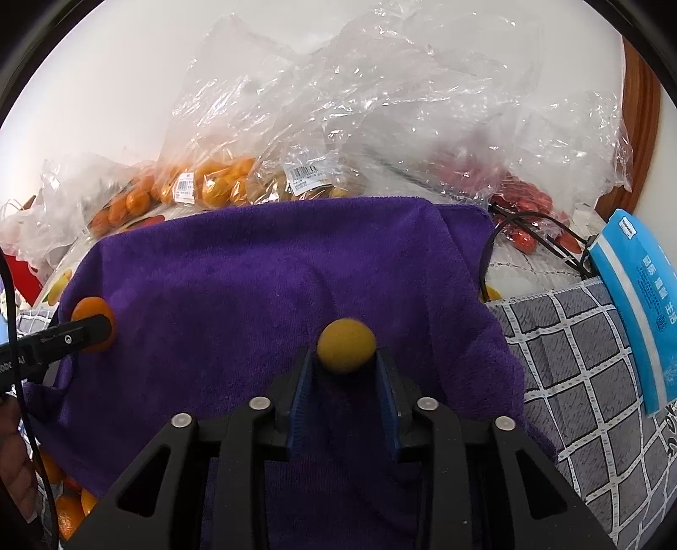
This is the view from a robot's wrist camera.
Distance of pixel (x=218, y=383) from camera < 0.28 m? yes
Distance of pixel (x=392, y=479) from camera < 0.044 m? no
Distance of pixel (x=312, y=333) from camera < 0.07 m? no
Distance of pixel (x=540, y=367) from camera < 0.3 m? yes
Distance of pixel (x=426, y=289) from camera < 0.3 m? yes
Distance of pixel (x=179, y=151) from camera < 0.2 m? no
